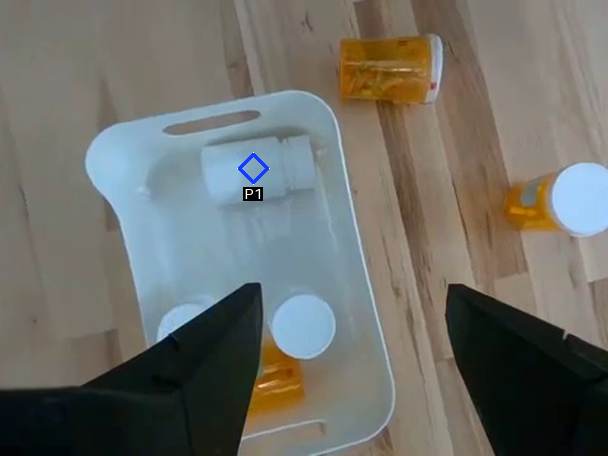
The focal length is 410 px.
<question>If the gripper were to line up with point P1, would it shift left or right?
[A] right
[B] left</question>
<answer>B</answer>
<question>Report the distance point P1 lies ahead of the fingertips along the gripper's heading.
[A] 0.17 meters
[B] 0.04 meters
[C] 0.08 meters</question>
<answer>A</answer>
